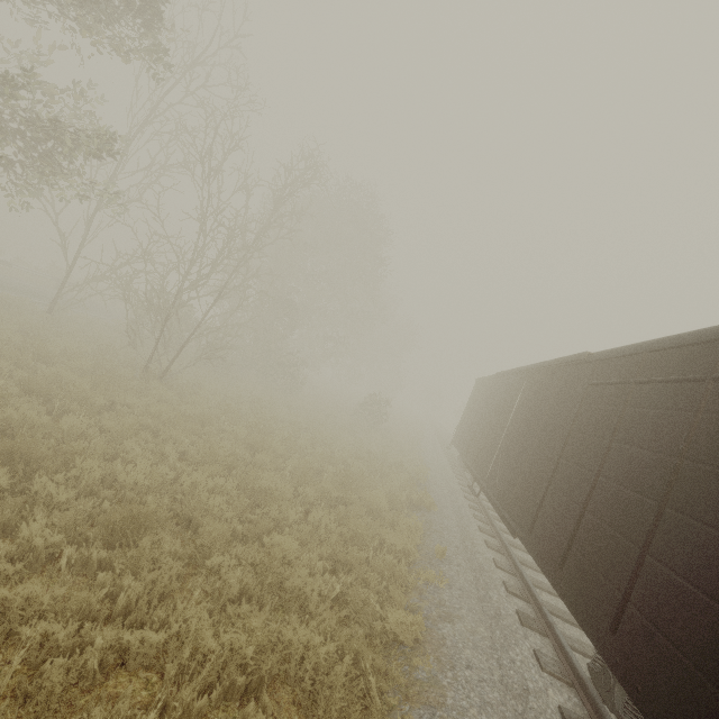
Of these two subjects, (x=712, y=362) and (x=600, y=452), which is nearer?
(x=712, y=362)

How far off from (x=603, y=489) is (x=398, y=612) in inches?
130

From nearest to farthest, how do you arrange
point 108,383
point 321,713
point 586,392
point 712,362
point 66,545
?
point 321,713 → point 712,362 → point 66,545 → point 586,392 → point 108,383

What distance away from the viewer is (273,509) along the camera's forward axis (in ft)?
22.7

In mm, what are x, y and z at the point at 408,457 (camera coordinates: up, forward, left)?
(-4687, 17141, -2330)

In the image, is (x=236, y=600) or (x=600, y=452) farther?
(x=600, y=452)

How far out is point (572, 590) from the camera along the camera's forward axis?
453 centimetres

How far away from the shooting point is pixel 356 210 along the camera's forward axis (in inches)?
1114

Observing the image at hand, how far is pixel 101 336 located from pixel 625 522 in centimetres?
1799

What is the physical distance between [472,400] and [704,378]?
14.4m

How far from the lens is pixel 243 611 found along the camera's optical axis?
3.85 m

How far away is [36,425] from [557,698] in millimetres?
9078

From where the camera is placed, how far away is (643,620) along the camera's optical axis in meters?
3.36

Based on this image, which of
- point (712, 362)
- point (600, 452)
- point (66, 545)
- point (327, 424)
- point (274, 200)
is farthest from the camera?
point (327, 424)

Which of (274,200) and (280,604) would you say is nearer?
(280,604)

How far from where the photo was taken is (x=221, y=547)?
4.95 meters

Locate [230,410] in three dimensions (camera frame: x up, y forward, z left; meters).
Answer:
(-1.75, 12.29, 4.40)

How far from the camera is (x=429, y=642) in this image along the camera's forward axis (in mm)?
5012

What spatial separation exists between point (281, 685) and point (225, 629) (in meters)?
1.00

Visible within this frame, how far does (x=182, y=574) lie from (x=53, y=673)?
194 cm

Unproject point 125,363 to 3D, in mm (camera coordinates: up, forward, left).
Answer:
(-149, 13656, 8898)

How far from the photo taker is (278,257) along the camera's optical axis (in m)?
23.3

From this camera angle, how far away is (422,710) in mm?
3941
